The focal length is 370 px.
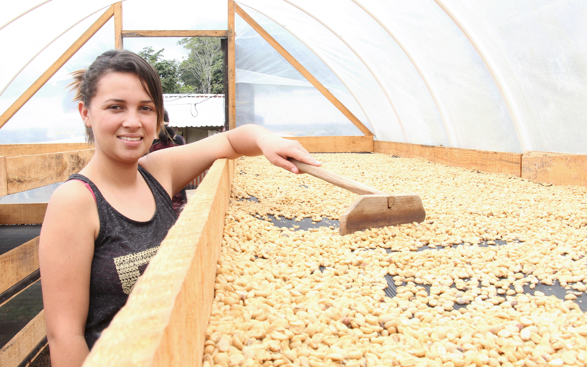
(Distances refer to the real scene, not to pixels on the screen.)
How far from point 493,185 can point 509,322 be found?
2373 mm

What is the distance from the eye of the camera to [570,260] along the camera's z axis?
4.47 feet

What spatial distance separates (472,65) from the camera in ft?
13.4

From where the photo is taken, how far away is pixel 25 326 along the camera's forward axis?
263cm

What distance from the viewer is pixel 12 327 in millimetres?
3590

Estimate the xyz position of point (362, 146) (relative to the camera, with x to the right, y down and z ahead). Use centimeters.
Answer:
(133, -72, 712)

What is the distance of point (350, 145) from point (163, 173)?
5.74 meters

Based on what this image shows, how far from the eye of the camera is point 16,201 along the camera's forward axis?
6.42 meters

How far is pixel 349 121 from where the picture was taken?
7.46 meters

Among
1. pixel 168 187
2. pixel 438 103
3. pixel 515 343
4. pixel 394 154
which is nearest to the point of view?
pixel 515 343

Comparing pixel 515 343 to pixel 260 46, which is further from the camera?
pixel 260 46

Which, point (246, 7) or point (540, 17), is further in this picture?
point (246, 7)

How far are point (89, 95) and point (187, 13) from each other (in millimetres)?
6730

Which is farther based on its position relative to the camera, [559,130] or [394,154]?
[394,154]

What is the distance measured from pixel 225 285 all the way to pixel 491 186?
8.67ft

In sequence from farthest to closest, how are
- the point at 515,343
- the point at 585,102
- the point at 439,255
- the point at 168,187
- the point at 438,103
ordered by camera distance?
the point at 438,103
the point at 585,102
the point at 168,187
the point at 439,255
the point at 515,343

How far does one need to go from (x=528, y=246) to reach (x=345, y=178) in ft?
2.89

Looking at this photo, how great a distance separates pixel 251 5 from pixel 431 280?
260 inches

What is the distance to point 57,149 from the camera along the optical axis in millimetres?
6105

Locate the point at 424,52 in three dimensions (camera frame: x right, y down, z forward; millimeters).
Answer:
(1655, -1658, 4656)

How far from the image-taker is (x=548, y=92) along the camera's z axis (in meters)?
3.22

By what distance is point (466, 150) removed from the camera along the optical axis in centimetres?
420

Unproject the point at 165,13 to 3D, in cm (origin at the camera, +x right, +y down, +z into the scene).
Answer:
(-245, -326, 707)
